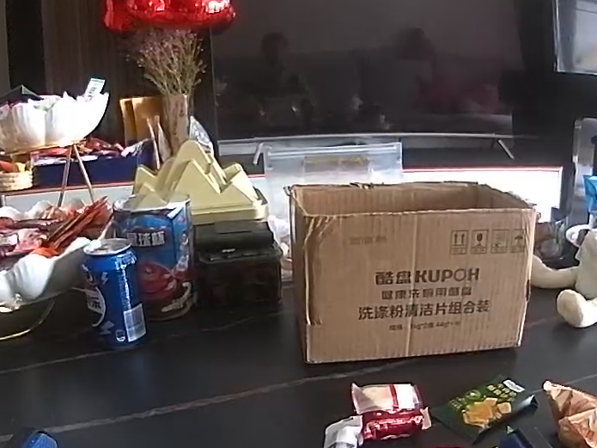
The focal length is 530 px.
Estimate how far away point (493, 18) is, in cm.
171.8
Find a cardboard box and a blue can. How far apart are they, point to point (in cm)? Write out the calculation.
Cardboard box: pixel (414, 268), depth ≈ 48.7 cm
Blue can: pixel (109, 265), depth ≈ 53.2 cm
Gap in the image plane ≈ 30.4 cm
Depth gap = 53.2 − 48.7 = 4.5 cm
Straight-line distance = √(gap in the image plane² + depth gap²) = √(30.4² + 4.5²) = 30.7 cm
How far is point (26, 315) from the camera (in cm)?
66.0
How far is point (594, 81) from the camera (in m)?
1.44
